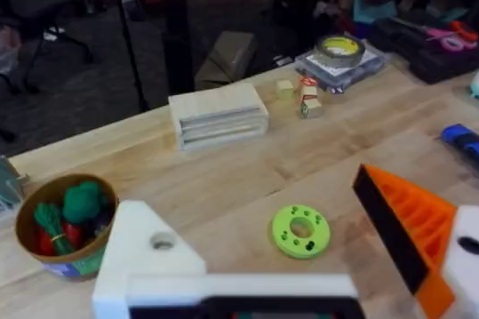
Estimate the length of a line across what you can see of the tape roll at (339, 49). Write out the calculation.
Real size ~ 11.1 cm
Edge pixels: (315, 51), (364, 51)
Size in the image = 364 - 315 = 49 px
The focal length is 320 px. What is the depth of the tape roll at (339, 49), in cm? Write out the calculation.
Distance from the camera = focal length * real size / size in the image = 320 * 11.1 / 49 = 72.5 cm
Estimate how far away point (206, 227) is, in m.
0.539
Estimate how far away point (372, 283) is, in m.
0.471
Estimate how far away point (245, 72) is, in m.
2.318
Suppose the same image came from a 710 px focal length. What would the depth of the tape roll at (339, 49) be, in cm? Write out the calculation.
Distance from the camera = focal length * real size / size in the image = 710 * 11.1 / 49 = 160.8 cm
